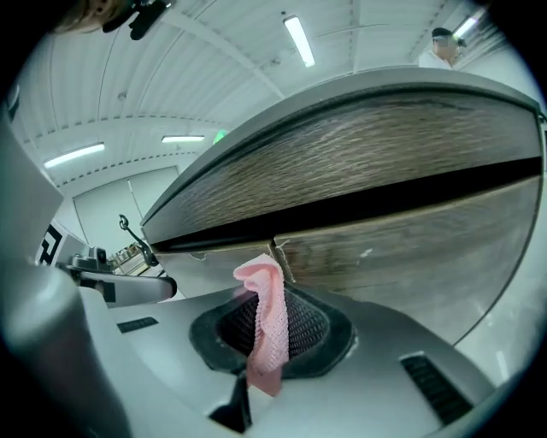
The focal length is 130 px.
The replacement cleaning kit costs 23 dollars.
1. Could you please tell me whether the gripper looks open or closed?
Closed, or nearly so
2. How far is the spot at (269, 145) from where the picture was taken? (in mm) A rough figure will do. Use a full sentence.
Along the camera's viewing axis, the spot at (269, 145) is 77 mm out.
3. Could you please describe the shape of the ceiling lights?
The ceiling lights are long, narrow and straight.
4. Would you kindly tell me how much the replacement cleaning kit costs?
The replacement cleaning kit costs 23 dollars.
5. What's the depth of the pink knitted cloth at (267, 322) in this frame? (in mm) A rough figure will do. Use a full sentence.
The camera is separated from the pink knitted cloth at (267, 322) by 78 mm.
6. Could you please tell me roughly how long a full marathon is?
About 42.2 kilometres
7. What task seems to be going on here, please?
Wiping furniture with a cloth
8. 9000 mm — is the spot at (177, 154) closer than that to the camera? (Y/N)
Y
